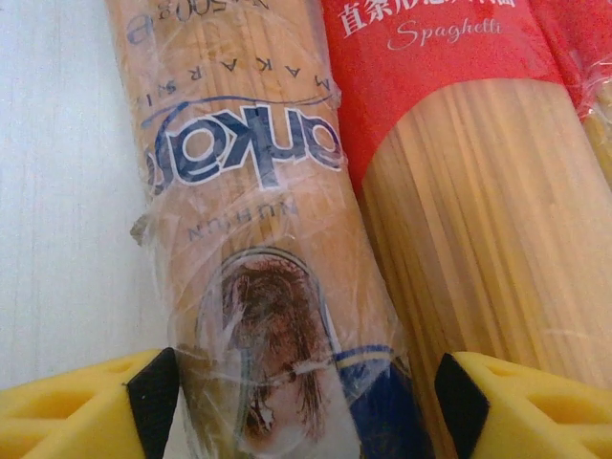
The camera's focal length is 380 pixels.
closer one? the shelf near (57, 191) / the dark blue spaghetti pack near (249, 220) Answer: The dark blue spaghetti pack.
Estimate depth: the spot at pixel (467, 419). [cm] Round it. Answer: Approximately 8cm.
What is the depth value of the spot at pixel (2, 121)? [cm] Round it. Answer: Approximately 12cm.
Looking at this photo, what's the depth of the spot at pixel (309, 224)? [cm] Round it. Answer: Approximately 9cm.
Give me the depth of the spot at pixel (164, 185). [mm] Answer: Approximately 97mm.
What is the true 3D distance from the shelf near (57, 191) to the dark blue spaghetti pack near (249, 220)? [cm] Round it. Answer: Approximately 7cm.
